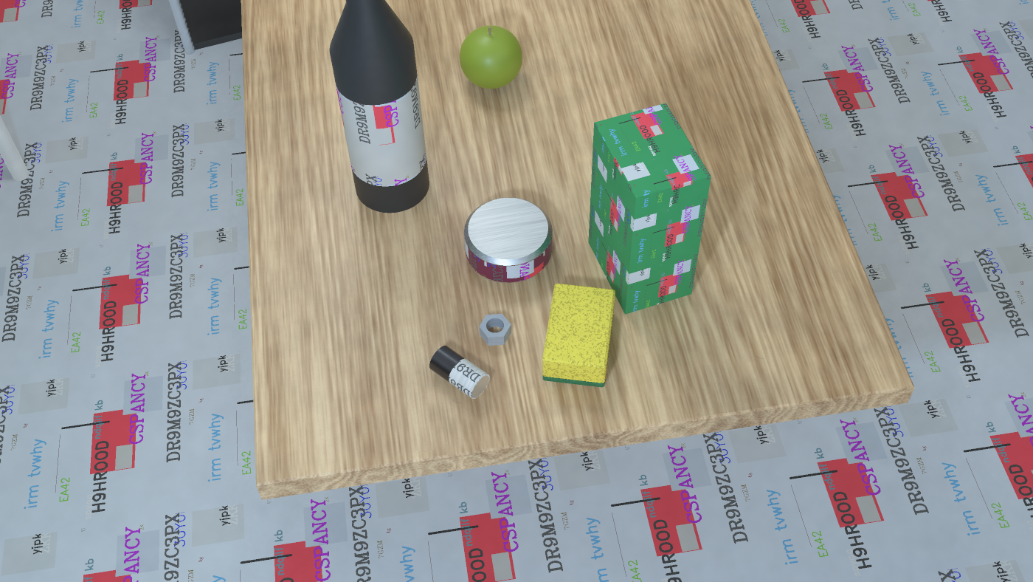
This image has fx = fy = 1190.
**Question:** Check whether the distance from the camera to the battery @ (459, 371) is below 55 centimeters.
**Answer:** no

**Question:** Please verify whether the lens is less than 270 centimeters from the nut @ (493, 323).
**Answer:** yes

**Question:** i need the depth for the sponge @ (578, 335)
**Answer:** 106.6 centimeters

